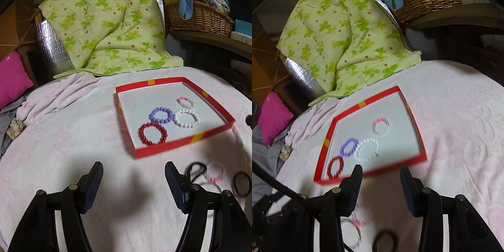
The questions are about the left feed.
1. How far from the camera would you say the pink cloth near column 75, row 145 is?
26.7 cm
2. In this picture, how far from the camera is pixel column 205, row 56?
74.3 cm
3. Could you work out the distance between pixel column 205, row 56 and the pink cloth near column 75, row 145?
115.3 cm
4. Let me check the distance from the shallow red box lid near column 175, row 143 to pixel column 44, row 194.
20.1 cm
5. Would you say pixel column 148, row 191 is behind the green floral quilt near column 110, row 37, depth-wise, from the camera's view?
No
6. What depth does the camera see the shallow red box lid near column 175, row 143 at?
19.6 cm
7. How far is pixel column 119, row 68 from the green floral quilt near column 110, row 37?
31.4 cm
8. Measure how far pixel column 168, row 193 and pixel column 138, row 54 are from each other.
78.1 cm
